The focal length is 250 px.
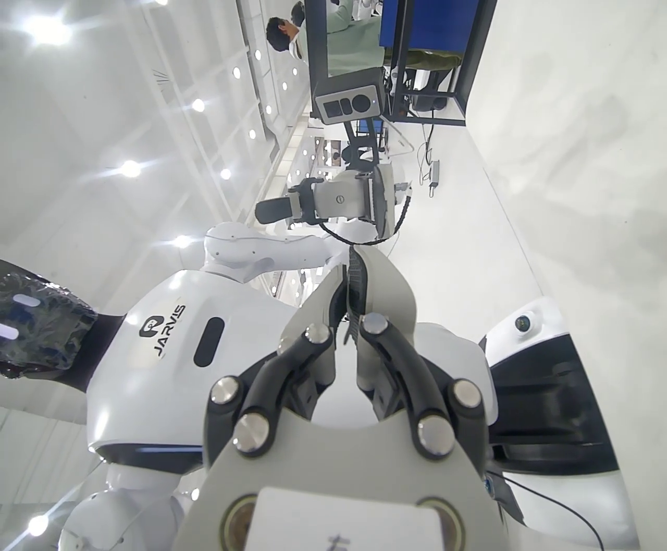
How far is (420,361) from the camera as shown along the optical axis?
75 millimetres

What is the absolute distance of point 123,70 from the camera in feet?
9.05

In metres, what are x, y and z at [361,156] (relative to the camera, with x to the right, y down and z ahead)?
(0.026, -0.130, 0.304)

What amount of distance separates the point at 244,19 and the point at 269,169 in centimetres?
280.4

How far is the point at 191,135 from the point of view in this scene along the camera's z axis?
3.88 m

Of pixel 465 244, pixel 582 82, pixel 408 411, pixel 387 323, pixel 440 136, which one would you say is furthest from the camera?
pixel 440 136

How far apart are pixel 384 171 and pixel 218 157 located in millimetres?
5281

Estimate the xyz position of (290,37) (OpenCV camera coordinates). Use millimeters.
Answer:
(-393, -1740, 1848)

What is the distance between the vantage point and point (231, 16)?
4099 mm

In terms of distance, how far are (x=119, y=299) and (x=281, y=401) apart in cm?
436.6

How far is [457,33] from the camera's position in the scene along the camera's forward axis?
3.764 ft

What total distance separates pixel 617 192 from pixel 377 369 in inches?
9.84

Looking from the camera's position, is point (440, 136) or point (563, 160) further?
point (440, 136)

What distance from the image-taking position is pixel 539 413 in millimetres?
613

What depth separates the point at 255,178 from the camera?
565.5cm

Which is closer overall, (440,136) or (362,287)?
(362,287)

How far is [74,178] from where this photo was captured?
2.54 m

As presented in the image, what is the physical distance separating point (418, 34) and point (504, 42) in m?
1.11

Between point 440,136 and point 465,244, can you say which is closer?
point 465,244

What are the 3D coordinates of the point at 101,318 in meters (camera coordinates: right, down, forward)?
(-0.416, 0.096, 0.403)

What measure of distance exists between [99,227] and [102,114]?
4.364ft

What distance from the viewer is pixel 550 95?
269 millimetres

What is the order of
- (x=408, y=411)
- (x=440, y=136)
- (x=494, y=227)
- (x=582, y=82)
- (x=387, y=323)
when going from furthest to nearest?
1. (x=440, y=136)
2. (x=494, y=227)
3. (x=582, y=82)
4. (x=387, y=323)
5. (x=408, y=411)
